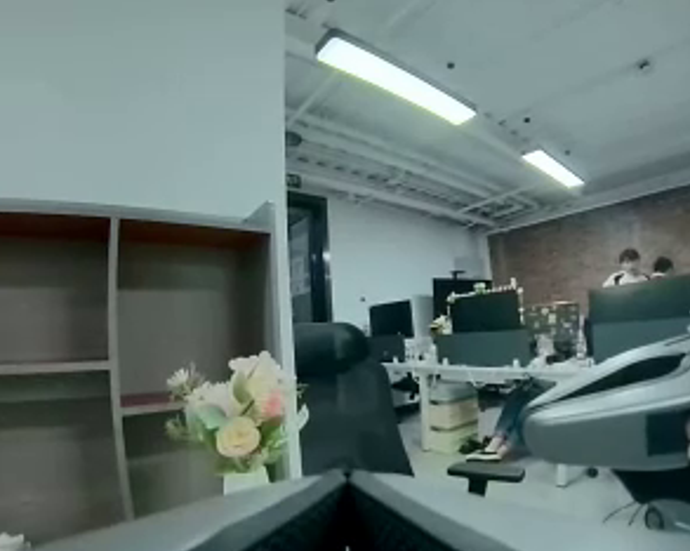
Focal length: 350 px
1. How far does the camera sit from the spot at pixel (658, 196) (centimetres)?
It's roughly 356.0 cm from the lens.
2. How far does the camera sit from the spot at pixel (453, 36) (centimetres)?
It's roughly 198.0 cm from the lens.
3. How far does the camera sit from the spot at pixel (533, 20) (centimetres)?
It's roughly 177.7 cm from the lens.
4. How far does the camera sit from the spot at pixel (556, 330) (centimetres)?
It's roughly 208.2 cm from the lens.
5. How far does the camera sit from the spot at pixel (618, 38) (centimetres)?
It's roughly 179.6 cm from the lens.
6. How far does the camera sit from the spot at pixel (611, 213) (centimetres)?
It's roughly 399.2 cm from the lens.
